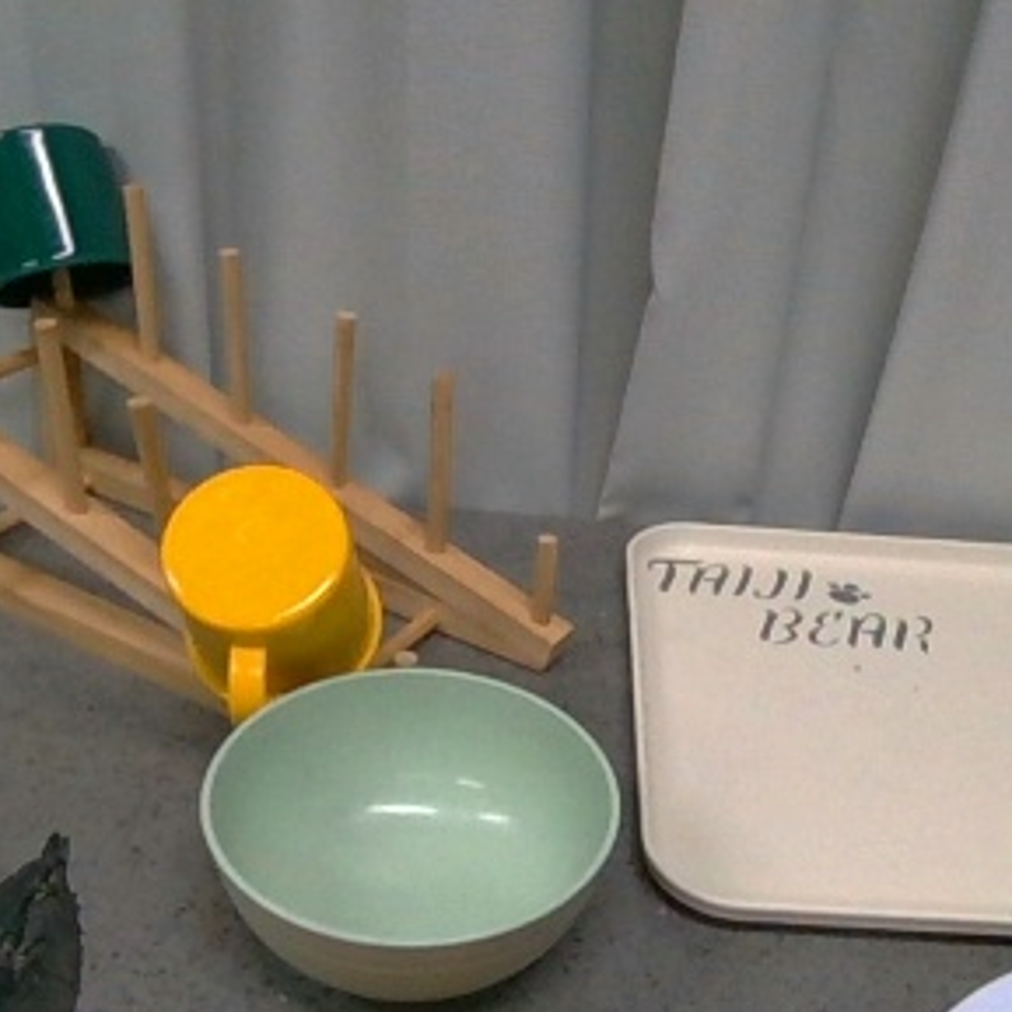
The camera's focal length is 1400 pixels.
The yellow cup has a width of 6.3 cm.
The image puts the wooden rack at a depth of 58.5 cm.
